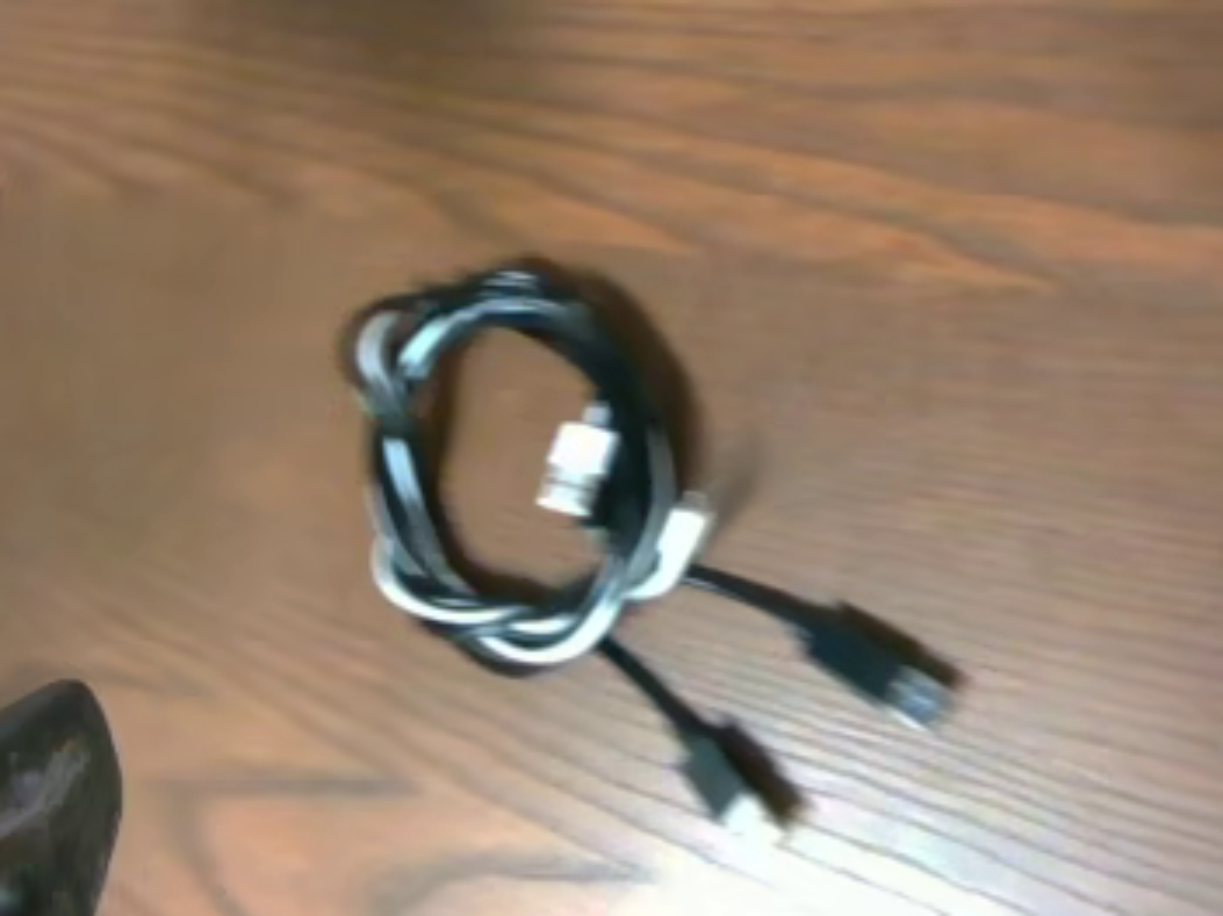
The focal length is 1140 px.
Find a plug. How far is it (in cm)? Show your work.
Location: (858, 649)
Edge pixels: (811, 623), (953, 704)
Apparent size = √((953 - 811)² + (704 - 623)²) = 163 px
True size ≈ 4.1 cm
Depth = focal length × true size / apparent size = 1140 × 4.1 / 163 = 28.7 cm
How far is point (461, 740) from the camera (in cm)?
35.2
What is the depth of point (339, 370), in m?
0.400
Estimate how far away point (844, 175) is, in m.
0.326
